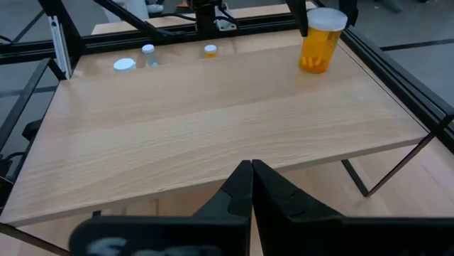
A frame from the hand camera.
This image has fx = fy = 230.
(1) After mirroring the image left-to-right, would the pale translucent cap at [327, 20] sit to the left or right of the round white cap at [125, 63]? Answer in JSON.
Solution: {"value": "left"}
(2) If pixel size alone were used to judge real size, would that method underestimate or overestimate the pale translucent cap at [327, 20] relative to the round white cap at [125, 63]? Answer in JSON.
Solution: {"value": "overestimate"}
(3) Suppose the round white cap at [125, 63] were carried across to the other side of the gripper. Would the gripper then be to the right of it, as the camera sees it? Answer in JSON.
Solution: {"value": "no"}
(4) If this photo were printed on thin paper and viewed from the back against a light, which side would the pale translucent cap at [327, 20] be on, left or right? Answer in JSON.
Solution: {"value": "left"}
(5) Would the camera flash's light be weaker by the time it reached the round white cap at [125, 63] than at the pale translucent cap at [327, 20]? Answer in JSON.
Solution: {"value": "yes"}
